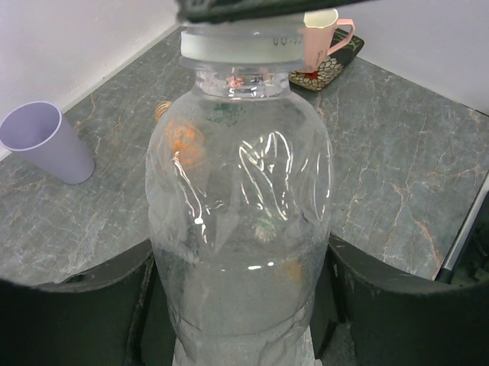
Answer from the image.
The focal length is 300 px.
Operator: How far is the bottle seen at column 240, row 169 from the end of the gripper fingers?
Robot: 3.3 inches
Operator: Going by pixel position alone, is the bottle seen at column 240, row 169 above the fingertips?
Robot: yes
